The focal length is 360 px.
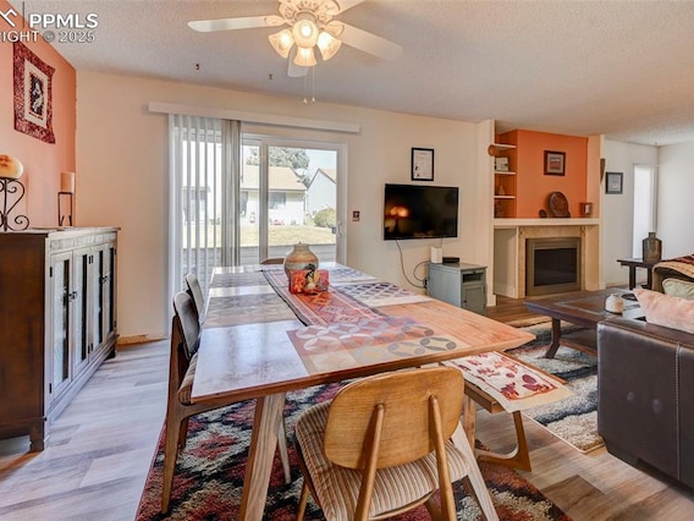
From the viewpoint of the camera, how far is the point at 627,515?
1395 mm

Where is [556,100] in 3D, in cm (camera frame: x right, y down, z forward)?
(219, -167, 383)

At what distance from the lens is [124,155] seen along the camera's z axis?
3157 mm

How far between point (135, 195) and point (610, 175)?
683 cm

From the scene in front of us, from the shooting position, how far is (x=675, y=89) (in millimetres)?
3552

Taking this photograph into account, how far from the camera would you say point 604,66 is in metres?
2.98

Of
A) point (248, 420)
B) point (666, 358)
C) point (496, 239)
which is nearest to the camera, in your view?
point (666, 358)

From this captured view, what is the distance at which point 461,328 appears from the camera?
1.28m

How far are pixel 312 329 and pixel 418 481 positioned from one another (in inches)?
21.8

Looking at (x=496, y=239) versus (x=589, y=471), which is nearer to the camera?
(x=589, y=471)

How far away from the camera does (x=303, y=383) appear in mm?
890

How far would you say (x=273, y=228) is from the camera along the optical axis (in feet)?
12.3

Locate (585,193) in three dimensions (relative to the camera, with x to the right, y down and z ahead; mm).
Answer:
(3671, -1025, 5631)

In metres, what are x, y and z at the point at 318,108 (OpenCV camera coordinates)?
(-0.31, -1.62, 3.80)

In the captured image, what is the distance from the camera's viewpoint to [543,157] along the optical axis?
207 inches

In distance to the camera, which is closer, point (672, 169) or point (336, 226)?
point (336, 226)

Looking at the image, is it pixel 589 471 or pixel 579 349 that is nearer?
pixel 589 471

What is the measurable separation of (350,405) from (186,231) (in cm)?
303

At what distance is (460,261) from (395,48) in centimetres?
320

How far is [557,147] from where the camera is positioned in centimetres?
538

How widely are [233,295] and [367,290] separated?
2.26ft

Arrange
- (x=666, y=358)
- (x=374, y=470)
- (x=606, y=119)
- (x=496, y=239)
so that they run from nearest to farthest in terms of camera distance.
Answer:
(x=374, y=470) < (x=666, y=358) < (x=606, y=119) < (x=496, y=239)

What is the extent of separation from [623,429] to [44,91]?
13.3ft
